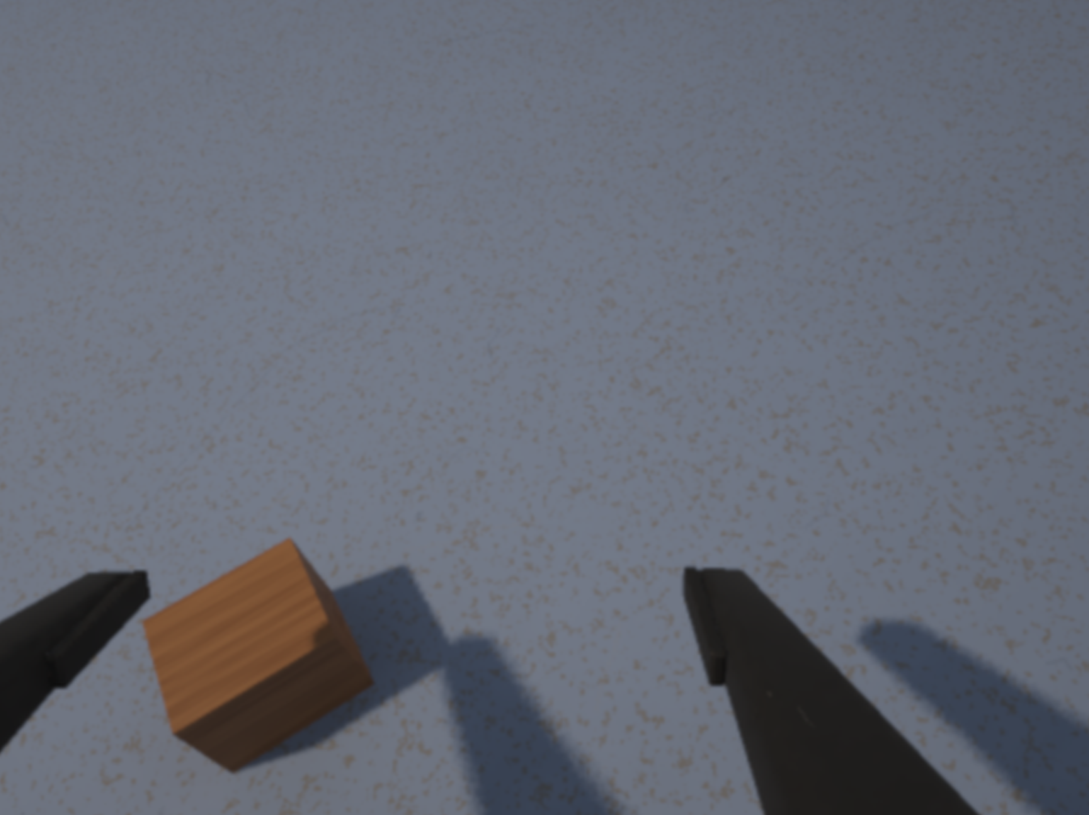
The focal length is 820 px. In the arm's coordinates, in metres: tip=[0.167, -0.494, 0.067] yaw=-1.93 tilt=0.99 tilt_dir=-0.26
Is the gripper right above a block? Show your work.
Block: at (253, 658)
Spot straight below the gripper: (483, 694)
Gap right in the picture ~ -0.033 m
Gap up in the picture ~ 0.000 m
Picture right, in the arm's axes = (cos(yaw), sin(yaw)) = (cos(-1.93), sin(-1.93)) = (-0.352, -0.936)
Picture up, in the arm's axes = (-sin(yaw), cos(yaw)) = (0.936, -0.352)
Move = gap right * picture right + gap up * picture up = -0.033 * (-0.352, -0.936) + 0.000 * (0.936, -0.352) = (0.012, 0.031) m
Target = tip + move = (0.167, -0.494) + (0.012, 0.031) = (0.179, -0.463) m
Length of the move = sqrt(0.012**2 + 0.031**2) = 0.033 m
Lined up (within 0.02 m)? 0.033 >= 0.02, so no
